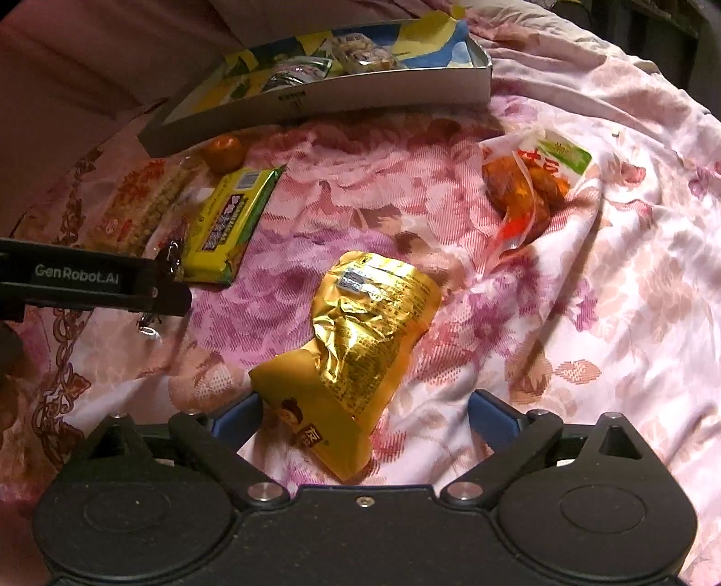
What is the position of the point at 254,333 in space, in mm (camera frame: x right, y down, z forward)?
(-57, 21, 178)

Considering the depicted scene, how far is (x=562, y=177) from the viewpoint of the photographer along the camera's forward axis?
199 millimetres

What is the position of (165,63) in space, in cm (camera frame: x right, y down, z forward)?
(-33.0, -39.7, 41.0)

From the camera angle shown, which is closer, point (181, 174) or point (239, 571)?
point (239, 571)

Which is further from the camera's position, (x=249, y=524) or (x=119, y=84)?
(x=119, y=84)

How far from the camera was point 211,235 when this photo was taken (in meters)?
0.211

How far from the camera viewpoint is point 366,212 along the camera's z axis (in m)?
0.215

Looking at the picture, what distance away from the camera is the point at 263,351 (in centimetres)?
17.2

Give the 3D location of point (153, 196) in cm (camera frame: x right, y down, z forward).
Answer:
(-17.0, -8.2, 23.7)

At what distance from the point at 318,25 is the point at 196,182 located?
450mm

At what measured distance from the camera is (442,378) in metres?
0.148

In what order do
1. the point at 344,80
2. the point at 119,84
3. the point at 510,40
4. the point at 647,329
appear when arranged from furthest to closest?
the point at 119,84
the point at 510,40
the point at 344,80
the point at 647,329

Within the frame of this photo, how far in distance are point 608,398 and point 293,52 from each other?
1.749ft

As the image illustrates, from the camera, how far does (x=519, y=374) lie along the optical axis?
5.94 inches

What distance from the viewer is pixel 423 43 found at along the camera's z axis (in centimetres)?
36.5

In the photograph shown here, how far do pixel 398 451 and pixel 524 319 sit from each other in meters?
0.089

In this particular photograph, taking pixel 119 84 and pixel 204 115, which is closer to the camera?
pixel 204 115

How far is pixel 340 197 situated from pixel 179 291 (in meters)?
0.120

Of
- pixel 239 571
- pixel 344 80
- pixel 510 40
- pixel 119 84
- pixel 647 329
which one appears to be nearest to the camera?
pixel 239 571

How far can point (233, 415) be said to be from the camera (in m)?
0.105

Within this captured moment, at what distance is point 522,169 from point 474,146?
106mm

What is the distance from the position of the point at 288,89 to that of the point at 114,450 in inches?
10.94

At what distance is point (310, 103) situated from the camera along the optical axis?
0.259 metres
